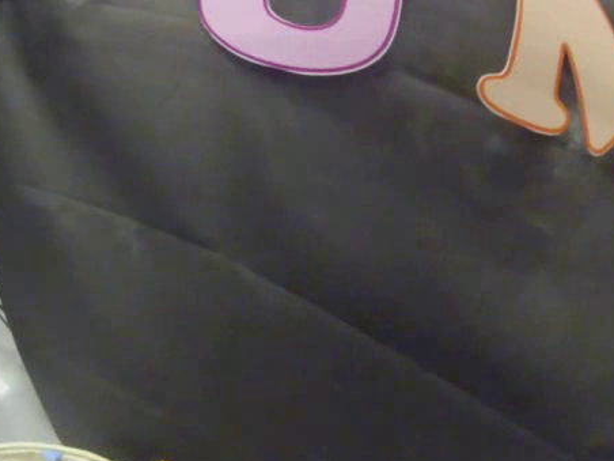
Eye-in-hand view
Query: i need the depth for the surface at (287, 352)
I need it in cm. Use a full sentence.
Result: The surface at (287, 352) is at a depth of 60.1 centimeters.
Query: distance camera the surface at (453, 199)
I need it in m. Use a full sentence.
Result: Relative to the camera, the surface at (453, 199) sits at a depth of 0.499 meters.
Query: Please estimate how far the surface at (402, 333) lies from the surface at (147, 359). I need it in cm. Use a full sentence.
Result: Between the surface at (402, 333) and the surface at (147, 359), the distance is 42.4 centimeters.
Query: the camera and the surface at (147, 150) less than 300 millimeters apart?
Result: No.
